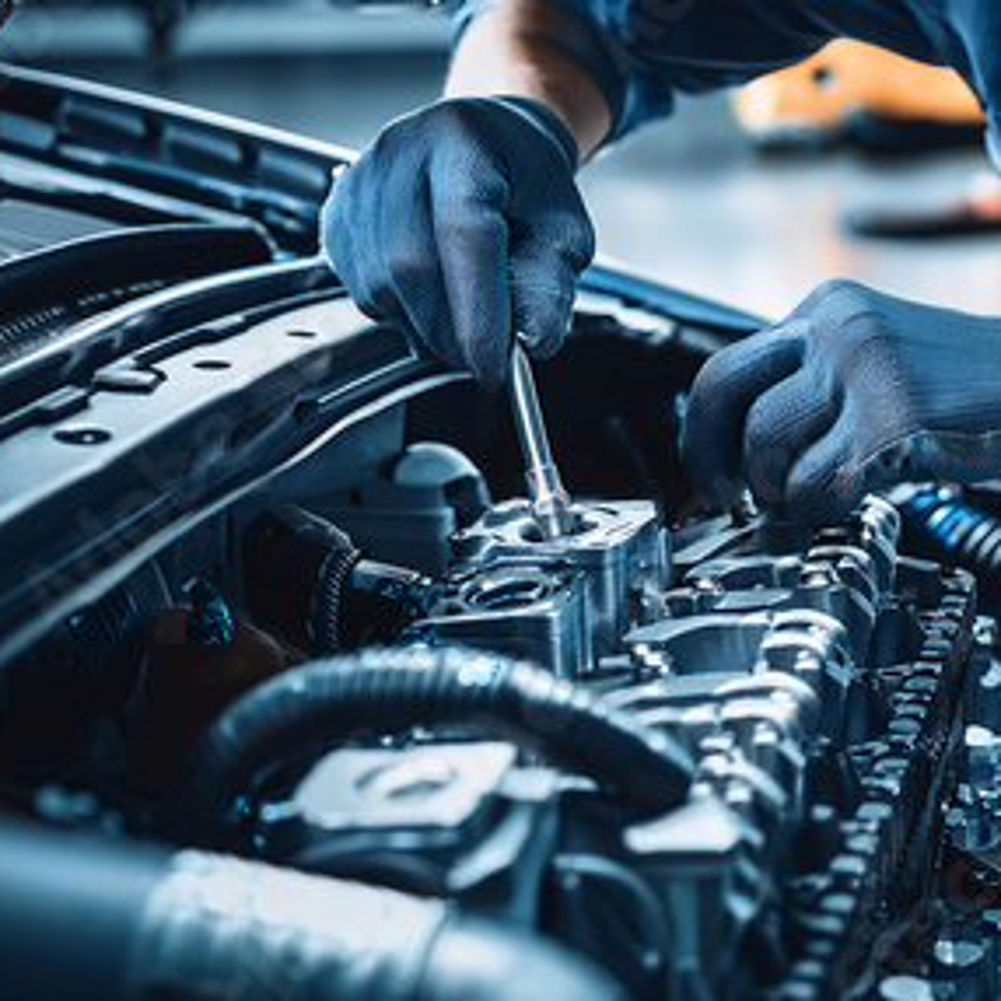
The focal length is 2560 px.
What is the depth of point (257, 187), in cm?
170.7
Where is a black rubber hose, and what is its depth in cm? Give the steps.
Location: (418, 705)
Opposite edges: (201, 740), (670, 740)
Apparent span = 670 − 201 = 469 px
Actual span ≈ 19.1 cm
Depth = focal length × actual span / apparent span = 2560 × 19.1 / 469 = 104.3 cm
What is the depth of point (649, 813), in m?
1.069
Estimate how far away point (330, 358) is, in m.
1.380
